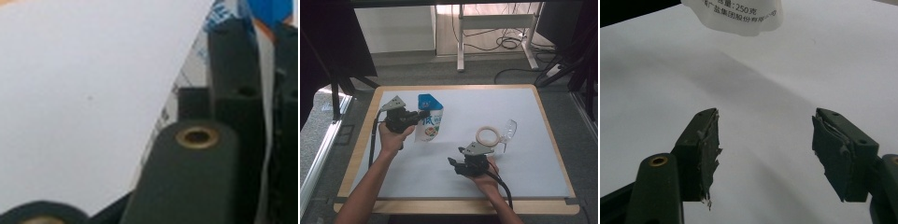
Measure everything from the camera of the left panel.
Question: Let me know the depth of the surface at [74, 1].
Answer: I'd estimate 44.6 cm.

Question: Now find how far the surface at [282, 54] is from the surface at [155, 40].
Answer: 32.2 cm

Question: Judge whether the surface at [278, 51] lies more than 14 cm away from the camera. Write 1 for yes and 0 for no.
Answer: 0

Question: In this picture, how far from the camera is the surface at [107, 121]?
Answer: 34.6 cm, roughly.

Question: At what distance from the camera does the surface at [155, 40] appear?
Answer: 41.7 cm from the camera.

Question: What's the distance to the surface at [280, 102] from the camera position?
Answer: The surface at [280, 102] sits about 8.7 cm away.

